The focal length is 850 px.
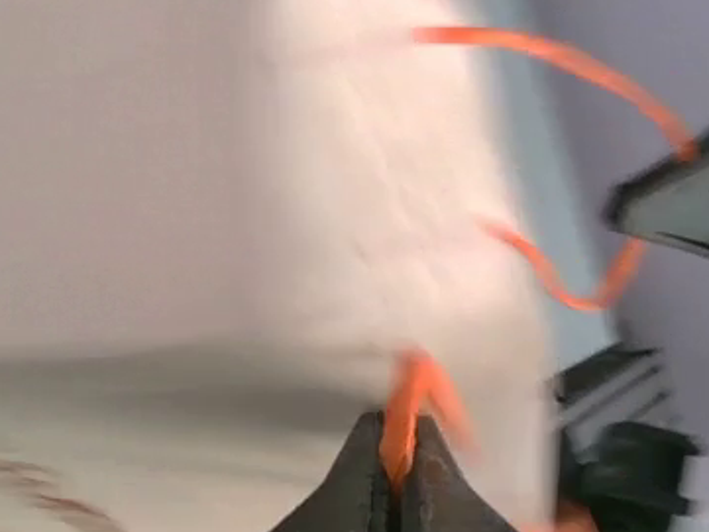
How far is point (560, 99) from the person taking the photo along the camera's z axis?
35.55 inches

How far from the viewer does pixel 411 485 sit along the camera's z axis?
0.106 metres

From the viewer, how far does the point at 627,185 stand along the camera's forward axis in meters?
0.289

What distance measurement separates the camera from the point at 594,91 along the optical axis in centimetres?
88.0

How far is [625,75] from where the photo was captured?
0.861m

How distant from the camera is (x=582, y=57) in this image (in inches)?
34.97

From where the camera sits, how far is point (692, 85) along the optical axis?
817mm

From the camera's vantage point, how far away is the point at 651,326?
0.888 meters
